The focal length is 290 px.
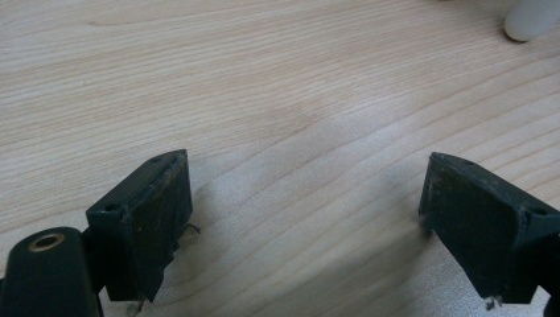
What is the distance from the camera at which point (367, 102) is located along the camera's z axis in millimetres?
124

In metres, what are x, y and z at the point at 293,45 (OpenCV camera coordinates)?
(0.007, -0.055, 0.138)

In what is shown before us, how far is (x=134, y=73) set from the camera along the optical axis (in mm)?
130

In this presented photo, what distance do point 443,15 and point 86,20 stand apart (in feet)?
0.604

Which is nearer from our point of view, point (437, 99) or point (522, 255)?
point (522, 255)

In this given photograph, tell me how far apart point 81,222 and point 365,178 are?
0.104 m

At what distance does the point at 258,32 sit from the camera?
0.142 m

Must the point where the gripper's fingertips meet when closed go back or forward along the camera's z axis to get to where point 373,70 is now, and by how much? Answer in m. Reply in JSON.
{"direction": "forward", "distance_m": 0.018}

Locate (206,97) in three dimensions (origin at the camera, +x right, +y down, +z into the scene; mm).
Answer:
(-32, -27, 125)

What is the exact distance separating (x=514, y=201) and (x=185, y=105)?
115mm

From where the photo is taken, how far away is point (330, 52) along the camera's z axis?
0.137 meters

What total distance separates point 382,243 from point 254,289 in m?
0.046

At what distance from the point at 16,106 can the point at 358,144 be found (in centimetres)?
14.5

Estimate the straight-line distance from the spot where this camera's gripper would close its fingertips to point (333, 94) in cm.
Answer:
4.0

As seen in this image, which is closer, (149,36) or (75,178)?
(75,178)

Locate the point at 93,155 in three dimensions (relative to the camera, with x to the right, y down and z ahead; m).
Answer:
(-0.074, -0.001, 0.112)

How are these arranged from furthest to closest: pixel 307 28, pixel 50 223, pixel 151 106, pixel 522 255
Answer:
pixel 307 28, pixel 151 106, pixel 50 223, pixel 522 255

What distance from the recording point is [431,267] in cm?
9.6

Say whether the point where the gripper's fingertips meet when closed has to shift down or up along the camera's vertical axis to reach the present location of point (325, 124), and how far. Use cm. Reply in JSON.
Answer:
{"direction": "up", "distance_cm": 2.2}

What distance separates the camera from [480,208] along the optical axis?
0.230ft

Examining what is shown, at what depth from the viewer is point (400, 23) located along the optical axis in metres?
0.146

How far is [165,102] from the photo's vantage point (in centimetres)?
12.3

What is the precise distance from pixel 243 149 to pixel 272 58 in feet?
0.162

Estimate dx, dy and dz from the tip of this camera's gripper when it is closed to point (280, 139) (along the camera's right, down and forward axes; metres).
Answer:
(-0.009, -0.015, 0.002)

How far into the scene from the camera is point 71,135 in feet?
0.379

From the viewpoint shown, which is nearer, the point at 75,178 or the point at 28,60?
the point at 75,178

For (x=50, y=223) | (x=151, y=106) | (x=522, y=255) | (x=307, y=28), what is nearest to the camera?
(x=522, y=255)
